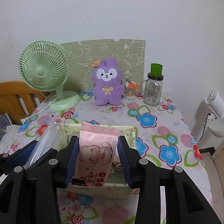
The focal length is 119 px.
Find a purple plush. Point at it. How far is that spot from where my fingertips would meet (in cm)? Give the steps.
Where the fingertips would meet: at (99, 141), depth ≈ 12.9 cm
Purple plush: at (107, 85), depth ≈ 49.9 cm
Forward = object depth − fingertip depth = 49.9 − 12.9 = 37.0 cm
Right of the fingertips ≈ 4.1 cm
Down from the fingertips ≈ -13.8 cm
Straight-line distance = √(forward² + right² + down²) = √(37.0² + 4.1² + (-13.8)²) = 39.7 cm
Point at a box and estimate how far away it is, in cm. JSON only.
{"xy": [128, 130], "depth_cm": 27.9}
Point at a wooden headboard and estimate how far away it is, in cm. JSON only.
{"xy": [6, 94], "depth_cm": 72.0}
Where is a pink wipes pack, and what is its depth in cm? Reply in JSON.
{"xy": [95, 156], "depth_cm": 11.6}
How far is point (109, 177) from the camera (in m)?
0.25
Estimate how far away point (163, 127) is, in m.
0.39
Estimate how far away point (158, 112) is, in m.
0.46
